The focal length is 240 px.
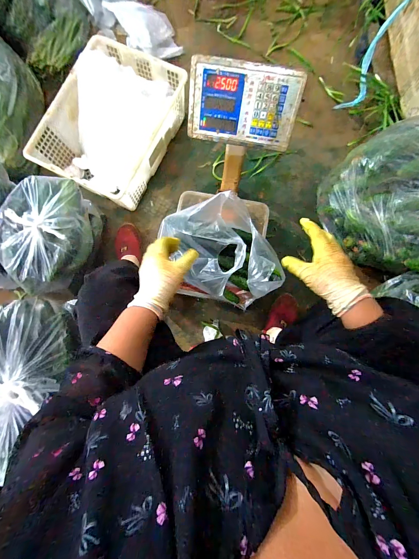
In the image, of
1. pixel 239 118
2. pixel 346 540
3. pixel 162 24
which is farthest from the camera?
pixel 162 24

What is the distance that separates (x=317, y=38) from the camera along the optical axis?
41.44 inches

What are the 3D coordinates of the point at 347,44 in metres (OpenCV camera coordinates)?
(0.505, -0.861, 0.871)

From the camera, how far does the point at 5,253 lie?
0.646 metres

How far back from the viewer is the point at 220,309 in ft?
2.774

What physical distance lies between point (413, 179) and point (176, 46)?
3.279ft

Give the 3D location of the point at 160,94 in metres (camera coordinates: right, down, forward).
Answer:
(-0.167, -0.631, 0.810)

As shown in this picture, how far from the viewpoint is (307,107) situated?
0.947 meters

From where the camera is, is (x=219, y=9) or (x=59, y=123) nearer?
(x=59, y=123)

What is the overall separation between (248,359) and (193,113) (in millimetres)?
563

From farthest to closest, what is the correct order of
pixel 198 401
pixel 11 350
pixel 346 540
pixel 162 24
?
pixel 162 24, pixel 11 350, pixel 198 401, pixel 346 540

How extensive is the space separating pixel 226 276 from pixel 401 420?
1.568 feet

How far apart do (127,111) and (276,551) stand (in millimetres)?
1039

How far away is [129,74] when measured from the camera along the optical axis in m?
0.793

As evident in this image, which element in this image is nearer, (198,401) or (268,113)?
(198,401)

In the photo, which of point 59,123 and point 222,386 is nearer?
point 222,386

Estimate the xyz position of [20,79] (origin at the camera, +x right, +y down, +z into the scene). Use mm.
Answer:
(-668, -708, 840)

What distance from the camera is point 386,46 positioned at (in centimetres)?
76.3

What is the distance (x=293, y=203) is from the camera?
2.973ft

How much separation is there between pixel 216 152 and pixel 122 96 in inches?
14.31

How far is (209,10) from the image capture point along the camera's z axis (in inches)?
39.80

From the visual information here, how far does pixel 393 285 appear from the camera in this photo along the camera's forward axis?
1.849 feet

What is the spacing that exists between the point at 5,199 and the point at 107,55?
0.590 m
